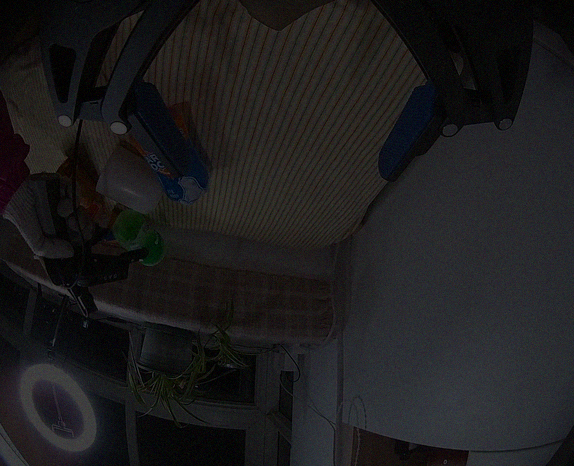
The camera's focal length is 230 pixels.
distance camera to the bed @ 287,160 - 0.292 m.
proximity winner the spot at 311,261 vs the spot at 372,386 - The spot at 372,386.
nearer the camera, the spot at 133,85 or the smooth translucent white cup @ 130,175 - The spot at 133,85.
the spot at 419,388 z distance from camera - 0.213 m.
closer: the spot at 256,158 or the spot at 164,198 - The spot at 256,158.
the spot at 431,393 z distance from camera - 0.191 m.
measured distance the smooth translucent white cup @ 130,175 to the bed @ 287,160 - 0.212 m.
